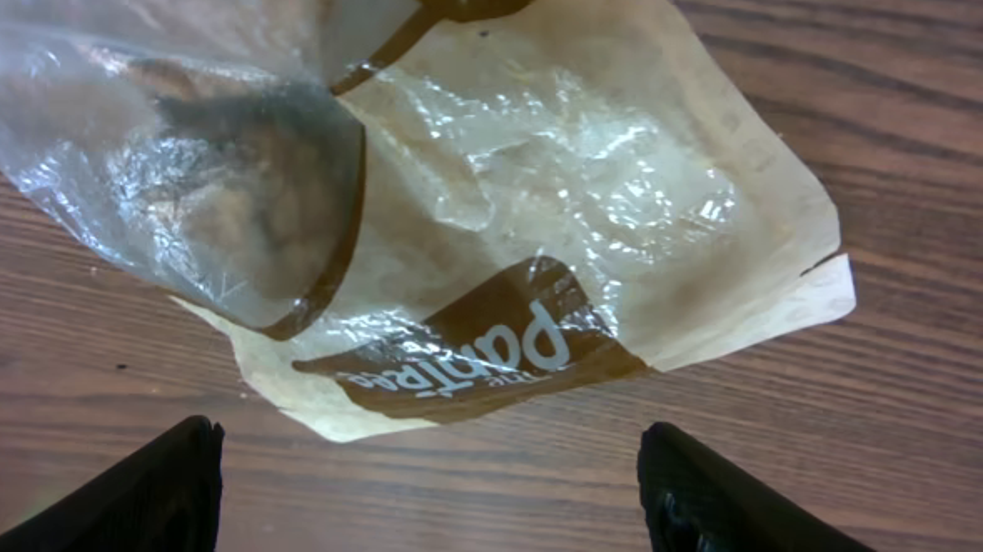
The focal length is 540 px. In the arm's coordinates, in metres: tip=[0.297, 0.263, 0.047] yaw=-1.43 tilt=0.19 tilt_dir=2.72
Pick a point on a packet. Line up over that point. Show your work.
Packet: at (439, 170)
Going straight down, the gripper lands at: (453, 366)
Offset right in the image ~ -0.003 m
Offset up in the image ~ 0.041 m
Image right, in the arm's axes = (cos(yaw), sin(yaw)) = (cos(-1.43), sin(-1.43)) = (0.140, -0.990)
Image up, in the arm's axes = (-sin(yaw), cos(yaw)) = (0.990, 0.140)
Move = offset right * image right + offset up * image up = -0.003 * (0.140, -0.990) + 0.041 * (0.990, 0.140) = (0.040, 0.009) m
Target = tip + move = (0.297, 0.263) + (0.040, 0.009) = (0.337, 0.272) m
Distance to move = sqrt(0.040**2 + 0.009**2) = 0.041 m
Lined up to begin with (within 0.02 m)? 0.041 >= 0.02, so no
